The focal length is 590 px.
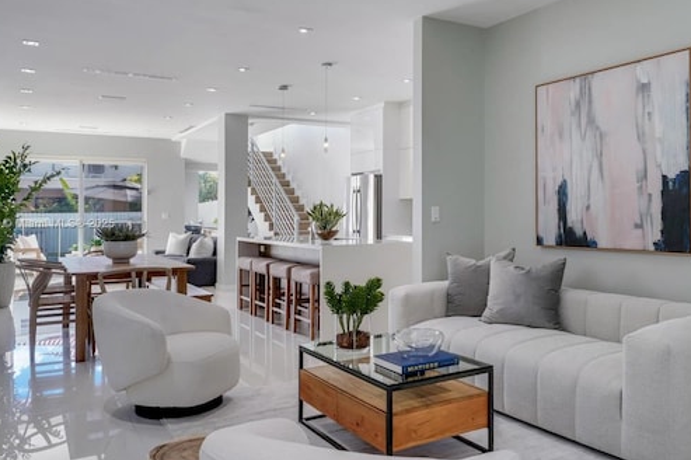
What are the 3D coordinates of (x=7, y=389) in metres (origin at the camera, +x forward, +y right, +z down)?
(4.40, -2.40, 1.13)

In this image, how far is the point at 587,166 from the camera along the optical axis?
164 inches

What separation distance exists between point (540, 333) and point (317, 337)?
9.08ft

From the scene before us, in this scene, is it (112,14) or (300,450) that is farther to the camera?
(112,14)

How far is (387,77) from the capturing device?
6950 mm

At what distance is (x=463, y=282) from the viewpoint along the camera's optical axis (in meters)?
4.37

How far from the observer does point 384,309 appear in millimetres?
6041

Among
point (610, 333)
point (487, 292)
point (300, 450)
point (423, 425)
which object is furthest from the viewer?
point (487, 292)

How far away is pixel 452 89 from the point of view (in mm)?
4979

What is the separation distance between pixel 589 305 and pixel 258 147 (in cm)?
936

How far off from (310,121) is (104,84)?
3538mm

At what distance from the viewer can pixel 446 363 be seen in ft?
9.73

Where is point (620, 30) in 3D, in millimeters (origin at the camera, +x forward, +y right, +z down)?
(3990, 1914, -1392)

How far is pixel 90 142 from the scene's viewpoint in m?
12.3

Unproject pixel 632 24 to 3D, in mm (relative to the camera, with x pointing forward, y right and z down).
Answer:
(3905, 1962, -1402)

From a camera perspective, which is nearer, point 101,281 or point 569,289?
point 569,289

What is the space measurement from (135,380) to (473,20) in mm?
3785

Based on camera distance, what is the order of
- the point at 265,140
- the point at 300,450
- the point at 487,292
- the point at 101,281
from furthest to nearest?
the point at 265,140 > the point at 101,281 > the point at 487,292 > the point at 300,450

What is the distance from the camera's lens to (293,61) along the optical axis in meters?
6.26

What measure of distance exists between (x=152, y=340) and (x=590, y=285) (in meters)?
3.02

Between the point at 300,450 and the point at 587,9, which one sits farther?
the point at 587,9

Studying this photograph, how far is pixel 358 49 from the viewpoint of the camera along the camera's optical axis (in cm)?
580

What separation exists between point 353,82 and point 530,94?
2952 millimetres
